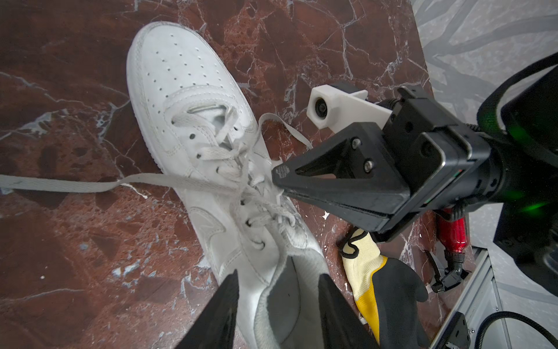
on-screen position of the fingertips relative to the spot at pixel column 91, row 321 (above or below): above
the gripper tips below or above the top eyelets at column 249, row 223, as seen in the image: below
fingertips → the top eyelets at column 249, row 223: 35 mm
